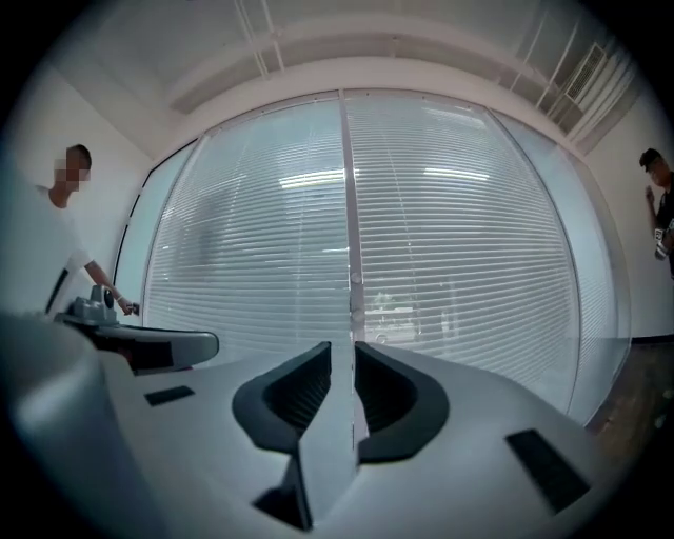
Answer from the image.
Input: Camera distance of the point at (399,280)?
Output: 398mm.
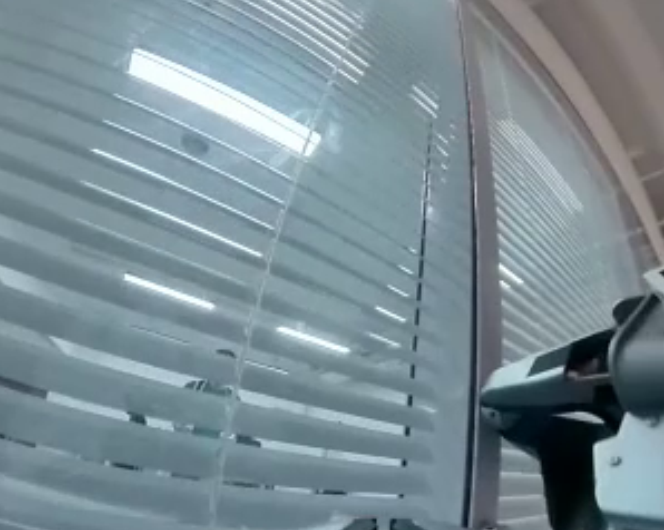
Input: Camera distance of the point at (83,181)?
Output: 161mm.
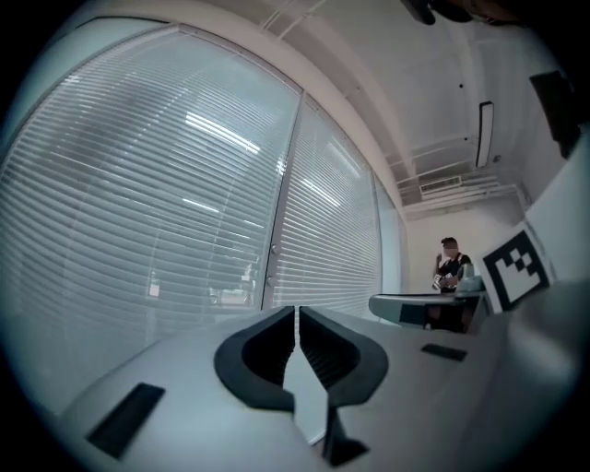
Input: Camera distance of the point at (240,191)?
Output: 428mm.
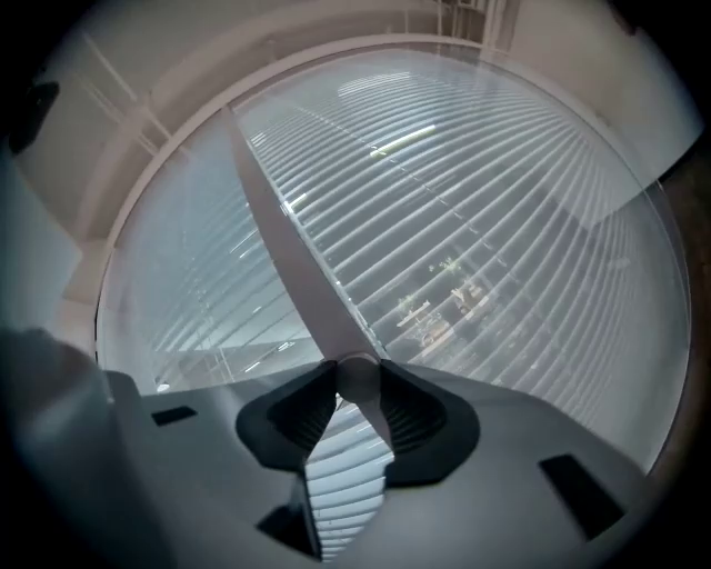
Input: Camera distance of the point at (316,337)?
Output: 119mm.
